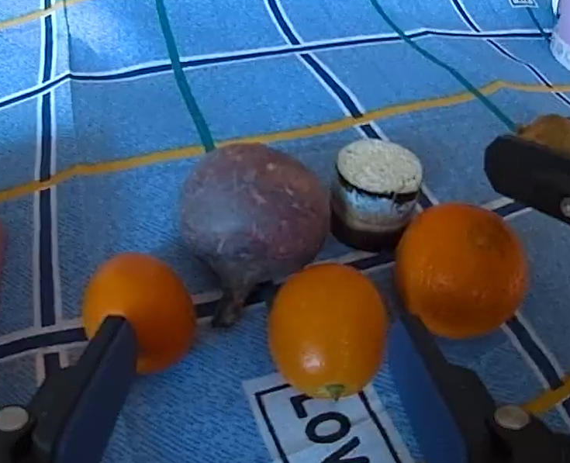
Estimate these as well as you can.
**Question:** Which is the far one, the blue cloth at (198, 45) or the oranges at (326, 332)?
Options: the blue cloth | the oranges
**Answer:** the blue cloth

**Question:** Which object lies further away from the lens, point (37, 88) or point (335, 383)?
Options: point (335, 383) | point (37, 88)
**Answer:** point (37, 88)

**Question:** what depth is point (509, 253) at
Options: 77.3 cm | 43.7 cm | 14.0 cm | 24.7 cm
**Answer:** 14.0 cm

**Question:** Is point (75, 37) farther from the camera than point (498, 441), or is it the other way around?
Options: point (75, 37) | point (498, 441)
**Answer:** point (75, 37)

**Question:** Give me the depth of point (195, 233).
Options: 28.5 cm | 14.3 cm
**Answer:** 14.3 cm

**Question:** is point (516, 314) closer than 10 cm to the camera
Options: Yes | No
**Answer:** No

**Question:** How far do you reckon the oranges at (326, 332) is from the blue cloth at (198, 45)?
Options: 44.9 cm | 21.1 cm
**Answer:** 21.1 cm

